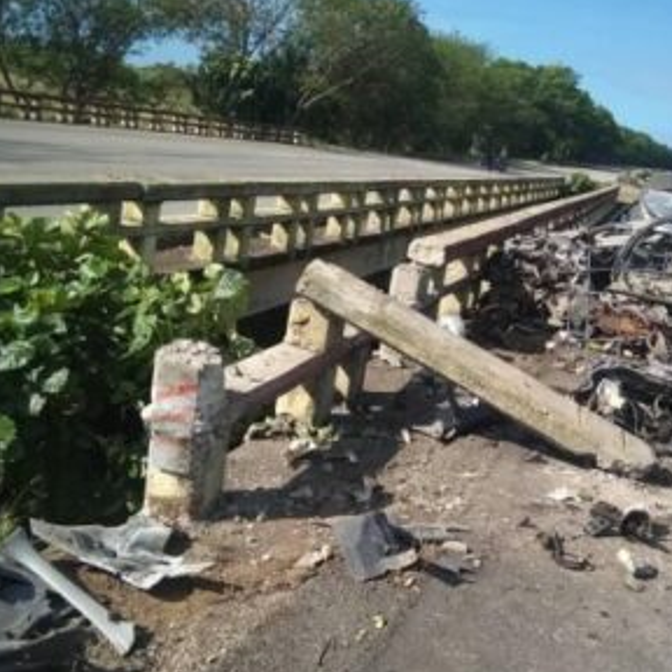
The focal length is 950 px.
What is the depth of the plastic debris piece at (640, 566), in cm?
470.9
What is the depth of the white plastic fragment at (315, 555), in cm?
422.7
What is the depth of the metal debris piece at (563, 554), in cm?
473.4
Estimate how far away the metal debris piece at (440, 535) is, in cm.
466.4
